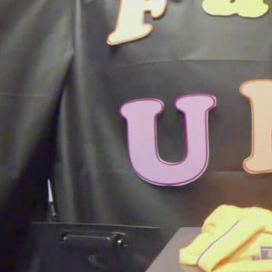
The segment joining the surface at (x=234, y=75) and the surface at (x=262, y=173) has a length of 340 millimeters.
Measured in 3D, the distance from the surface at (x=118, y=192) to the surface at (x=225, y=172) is 358 millimeters.
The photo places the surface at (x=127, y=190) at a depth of 903 millimeters.
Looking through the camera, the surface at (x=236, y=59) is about 786 millimeters away.
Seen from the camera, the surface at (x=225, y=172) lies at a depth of 765 millimeters.
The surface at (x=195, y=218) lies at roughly 807 millimeters from the camera.
